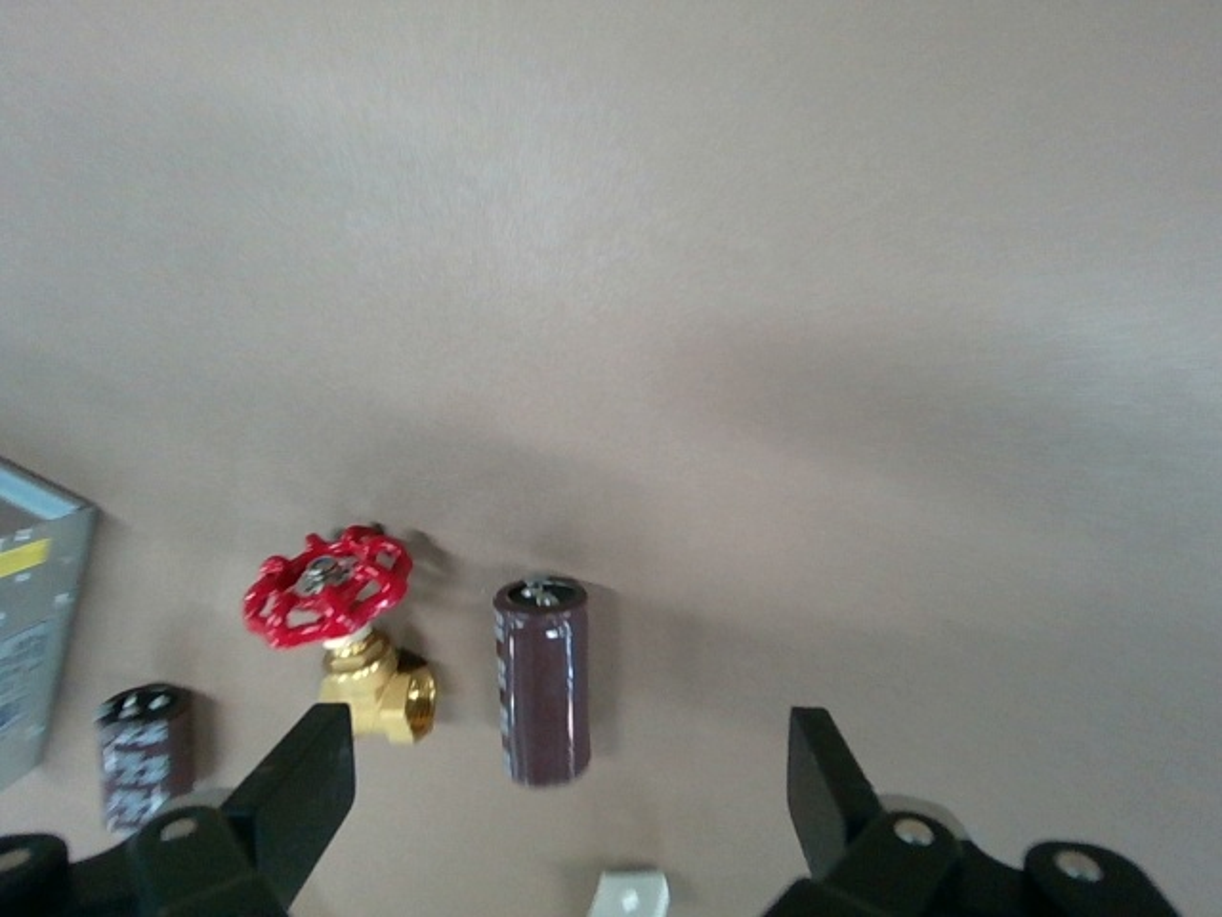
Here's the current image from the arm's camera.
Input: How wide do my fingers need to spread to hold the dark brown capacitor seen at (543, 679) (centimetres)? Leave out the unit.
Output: 2.8
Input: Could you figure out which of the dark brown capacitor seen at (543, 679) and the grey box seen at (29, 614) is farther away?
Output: grey box
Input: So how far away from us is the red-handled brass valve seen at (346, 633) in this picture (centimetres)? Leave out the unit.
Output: 21.7
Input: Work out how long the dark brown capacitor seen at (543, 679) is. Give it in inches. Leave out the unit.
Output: 2.6
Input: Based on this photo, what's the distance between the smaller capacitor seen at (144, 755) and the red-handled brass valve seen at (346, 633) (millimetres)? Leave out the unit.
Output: 117
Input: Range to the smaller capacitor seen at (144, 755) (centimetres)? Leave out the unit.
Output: 26.5
